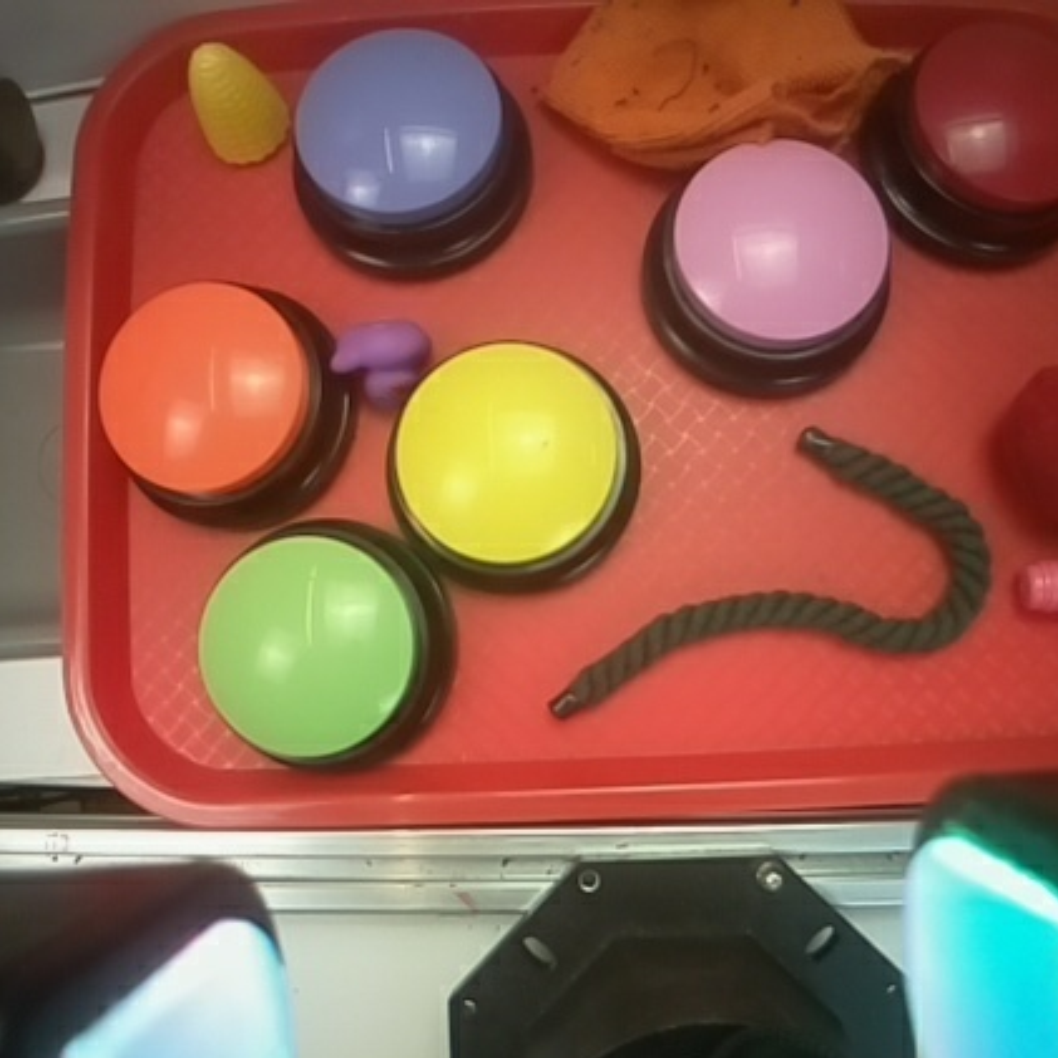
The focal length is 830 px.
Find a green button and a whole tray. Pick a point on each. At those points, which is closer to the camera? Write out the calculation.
Green button: pixel (312, 647), depth ~ 26.0 cm
Whole tray: pixel (667, 730), depth ~ 30.2 cm
Compare the depths: 26.0 < 30.2
Closer to the camera: green button
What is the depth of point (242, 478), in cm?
28.1
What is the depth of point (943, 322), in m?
0.310
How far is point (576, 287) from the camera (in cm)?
31.1
